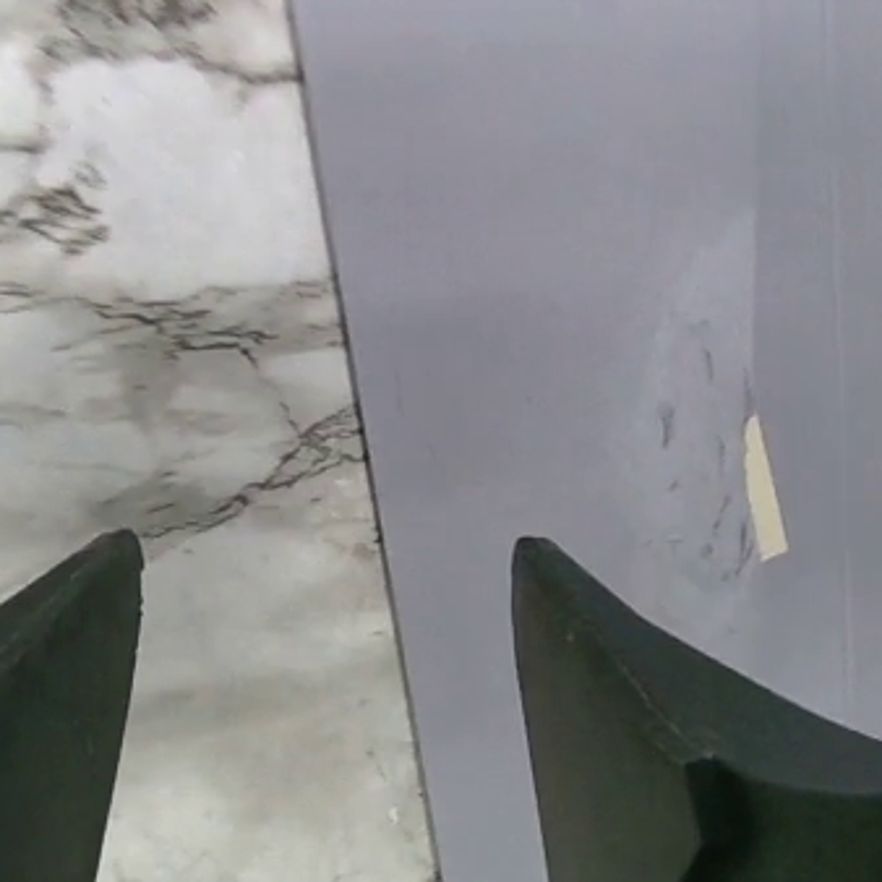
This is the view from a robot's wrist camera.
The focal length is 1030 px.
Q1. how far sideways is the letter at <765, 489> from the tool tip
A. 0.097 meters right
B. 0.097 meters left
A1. A

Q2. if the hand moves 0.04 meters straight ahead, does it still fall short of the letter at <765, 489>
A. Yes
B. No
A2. A

